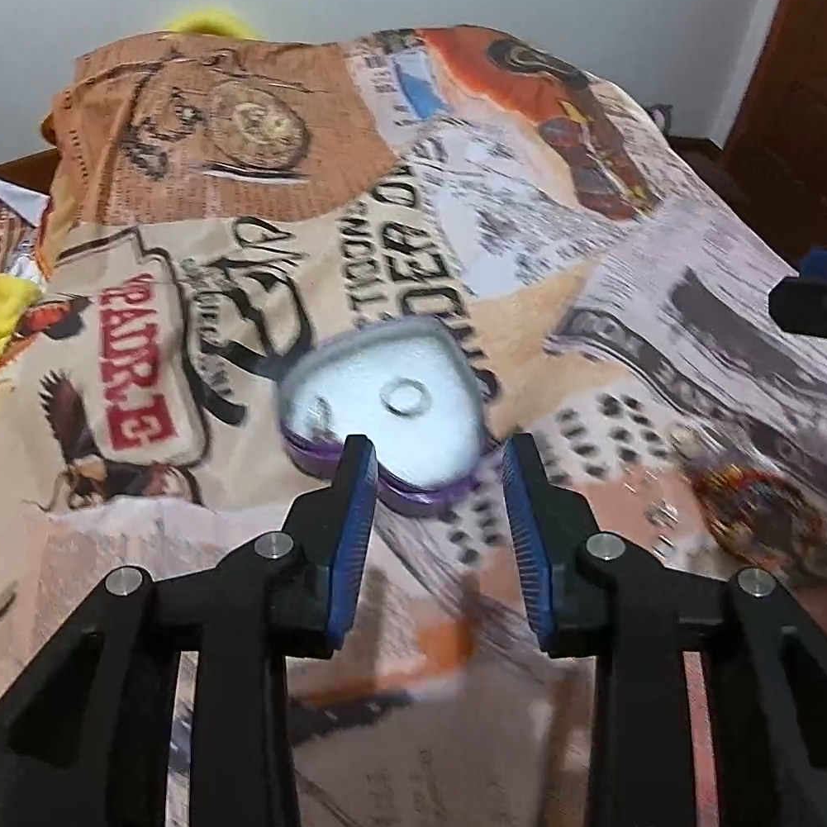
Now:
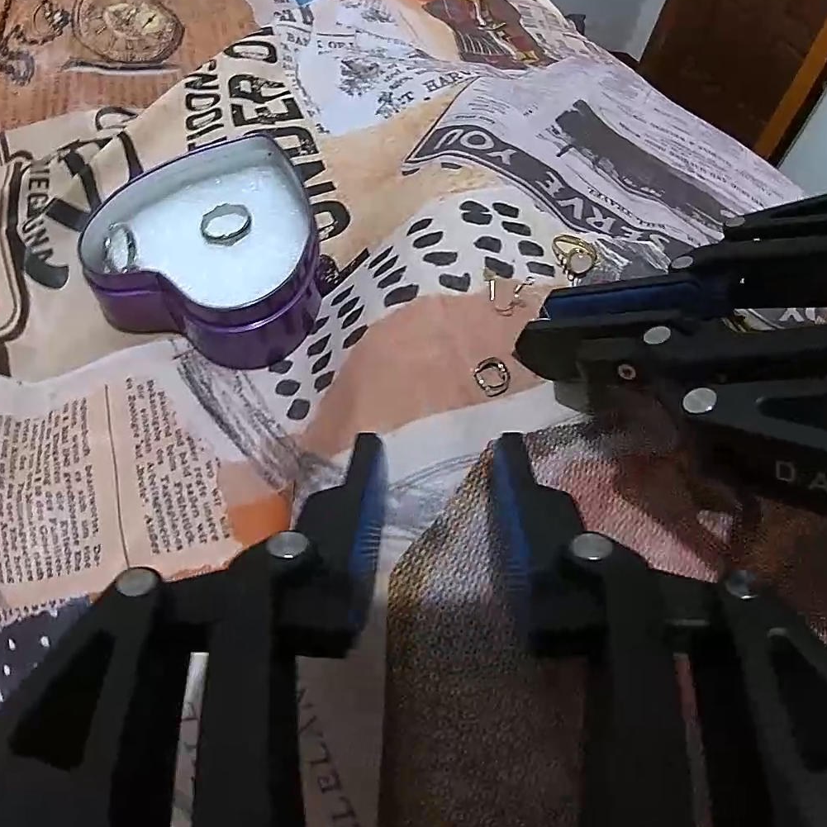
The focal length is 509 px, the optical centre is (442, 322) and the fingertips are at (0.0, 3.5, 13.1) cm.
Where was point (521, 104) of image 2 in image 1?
[642, 282]
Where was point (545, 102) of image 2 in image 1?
[660, 273]
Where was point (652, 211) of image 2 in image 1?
[742, 388]
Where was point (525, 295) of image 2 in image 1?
[650, 478]
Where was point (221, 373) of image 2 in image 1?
[401, 522]
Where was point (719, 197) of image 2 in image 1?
[797, 358]
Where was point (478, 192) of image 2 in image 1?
[612, 386]
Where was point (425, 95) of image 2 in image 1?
[560, 265]
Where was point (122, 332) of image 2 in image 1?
[306, 475]
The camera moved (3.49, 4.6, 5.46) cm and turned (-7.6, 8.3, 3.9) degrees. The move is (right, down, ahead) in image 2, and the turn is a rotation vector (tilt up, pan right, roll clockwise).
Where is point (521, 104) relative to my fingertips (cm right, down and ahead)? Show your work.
Match in image 1: (642, 282)
Lens distortion: too large to triangulate
Depth ≈ 26.0 cm
Right of the camera ≈ 4.4 cm
Down from the camera ≈ -12.0 cm
From the fingertips = (right, down, depth) - fingertips = (4.4, -12.0, 26.0) - (0.0, 3.5, 13.1) = (4.4, -15.5, 12.9) cm
Between the fingers? no
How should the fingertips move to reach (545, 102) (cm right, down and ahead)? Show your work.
Match in image 1: (660, 273)
Lens distortion: too large to triangulate
Depth ≈ 27.8 cm
Right of the camera ≈ 6.1 cm
Down from the camera ≈ -13.1 cm
From the fingertips = (right, down, depth) - fingertips = (6.1, -13.1, 27.8) - (0.0, 3.5, 13.1) = (6.1, -16.6, 14.7) cm
Between the fingers? no
